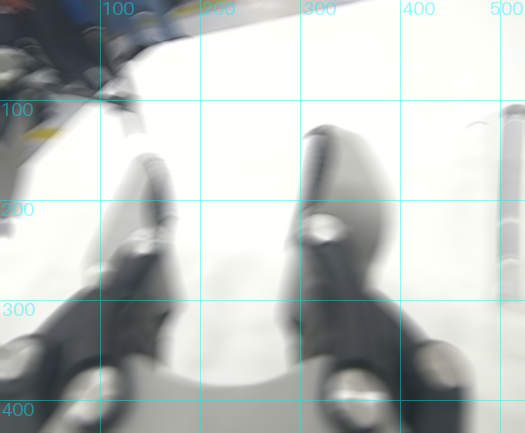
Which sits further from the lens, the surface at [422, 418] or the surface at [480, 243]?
The surface at [480, 243].
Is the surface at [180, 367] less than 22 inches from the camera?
Yes.
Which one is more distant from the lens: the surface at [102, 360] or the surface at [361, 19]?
The surface at [361, 19].
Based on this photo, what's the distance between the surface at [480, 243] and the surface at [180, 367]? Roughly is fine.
8 inches.
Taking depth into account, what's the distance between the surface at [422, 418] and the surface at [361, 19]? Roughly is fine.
16 inches.
